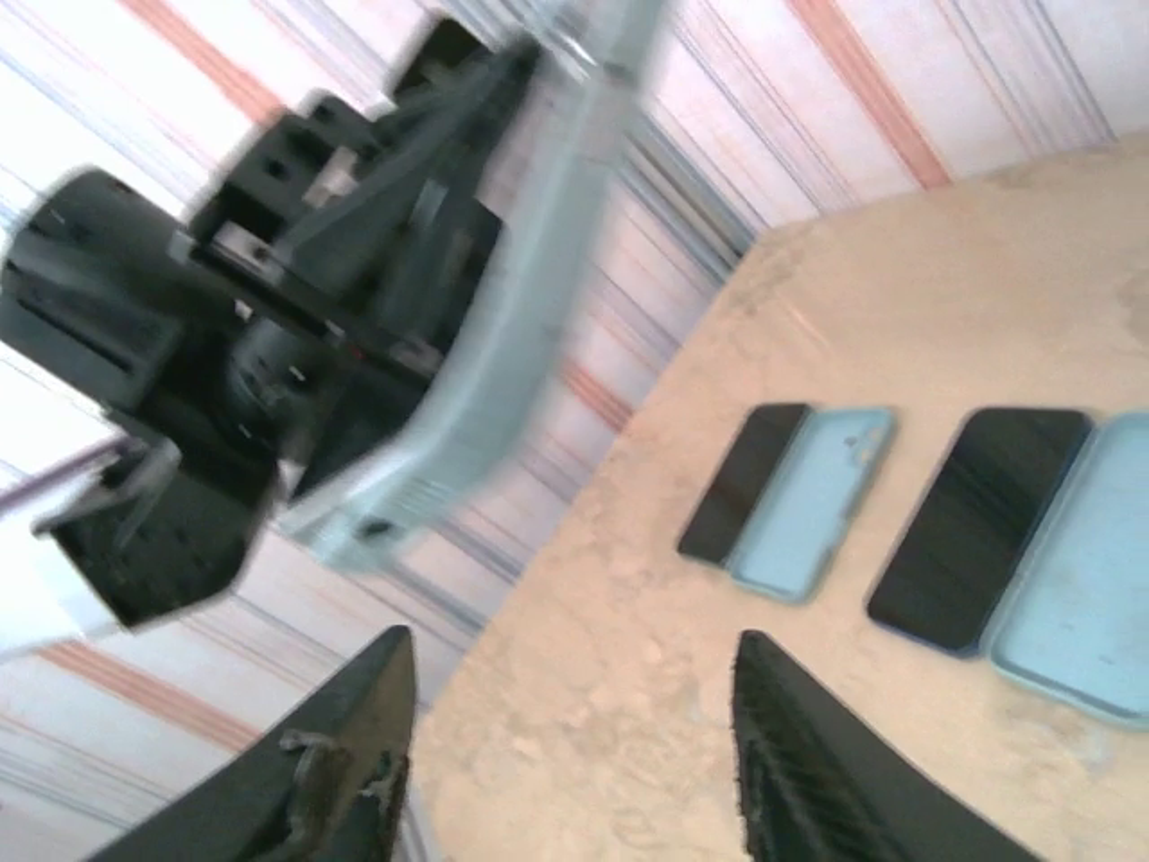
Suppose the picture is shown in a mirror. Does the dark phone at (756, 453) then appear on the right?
no
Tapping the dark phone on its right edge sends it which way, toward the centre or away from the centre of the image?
toward the centre
